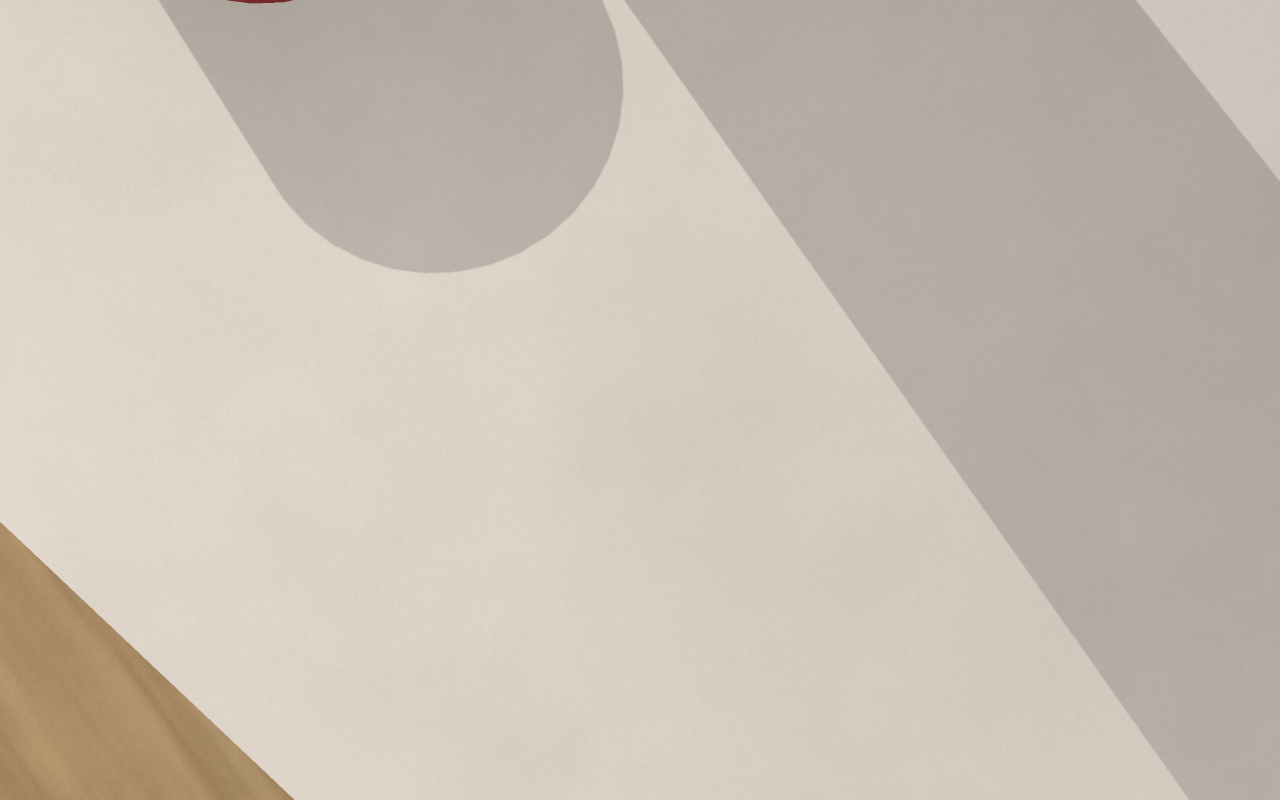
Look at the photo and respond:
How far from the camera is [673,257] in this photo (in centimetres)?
65.6

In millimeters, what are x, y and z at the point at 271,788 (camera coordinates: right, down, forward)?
(-83, 88, 903)

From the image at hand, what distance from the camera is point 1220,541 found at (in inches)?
25.63

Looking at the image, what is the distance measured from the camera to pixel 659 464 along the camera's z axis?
652 mm

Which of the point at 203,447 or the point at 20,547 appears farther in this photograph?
the point at 20,547

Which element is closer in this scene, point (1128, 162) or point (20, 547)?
point (1128, 162)

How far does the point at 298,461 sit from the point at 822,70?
0.11 meters

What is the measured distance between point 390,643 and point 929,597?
3.46 inches

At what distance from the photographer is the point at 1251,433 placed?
0.65m

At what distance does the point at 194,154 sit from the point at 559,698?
10.8cm

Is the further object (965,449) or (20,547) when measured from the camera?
(20,547)

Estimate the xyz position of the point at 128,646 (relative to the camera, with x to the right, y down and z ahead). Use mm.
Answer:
(-116, 56, 906)

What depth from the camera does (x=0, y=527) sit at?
0.91 m

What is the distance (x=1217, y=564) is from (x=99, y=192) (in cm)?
19.3

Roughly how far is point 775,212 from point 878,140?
21 millimetres

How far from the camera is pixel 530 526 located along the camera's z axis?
65.1cm

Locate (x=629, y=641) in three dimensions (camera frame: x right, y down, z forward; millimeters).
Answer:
(-2, 39, 649)

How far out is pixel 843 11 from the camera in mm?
660

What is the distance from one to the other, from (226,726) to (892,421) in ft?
0.39

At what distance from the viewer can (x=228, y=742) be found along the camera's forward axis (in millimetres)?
904

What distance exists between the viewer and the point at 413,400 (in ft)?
2.14
